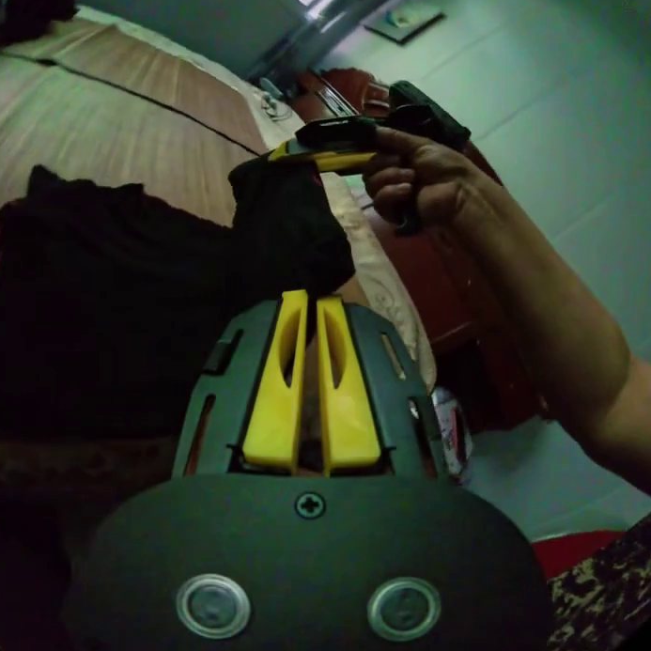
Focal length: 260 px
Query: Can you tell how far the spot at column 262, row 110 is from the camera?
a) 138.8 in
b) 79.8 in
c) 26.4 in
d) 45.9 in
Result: d
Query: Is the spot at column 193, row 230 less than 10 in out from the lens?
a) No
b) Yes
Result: a
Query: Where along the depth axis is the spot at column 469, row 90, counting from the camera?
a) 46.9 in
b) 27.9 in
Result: a
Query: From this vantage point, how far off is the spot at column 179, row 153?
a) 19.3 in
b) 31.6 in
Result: a
